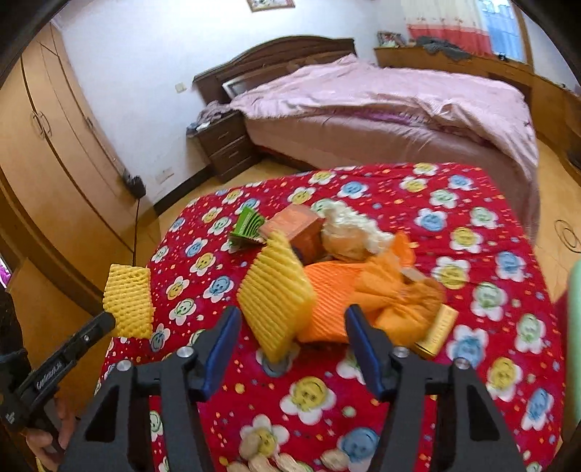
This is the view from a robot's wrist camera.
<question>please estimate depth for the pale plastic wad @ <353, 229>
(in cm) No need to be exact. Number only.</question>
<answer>17</answer>
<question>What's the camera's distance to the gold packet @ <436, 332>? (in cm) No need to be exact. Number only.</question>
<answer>13</answer>
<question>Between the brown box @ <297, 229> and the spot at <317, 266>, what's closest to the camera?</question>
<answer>spot at <317, 266></answer>
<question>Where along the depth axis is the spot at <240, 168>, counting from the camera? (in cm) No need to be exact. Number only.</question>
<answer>177</answer>
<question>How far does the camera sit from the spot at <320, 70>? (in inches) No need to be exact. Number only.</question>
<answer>64</answer>
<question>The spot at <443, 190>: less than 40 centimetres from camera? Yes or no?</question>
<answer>yes</answer>
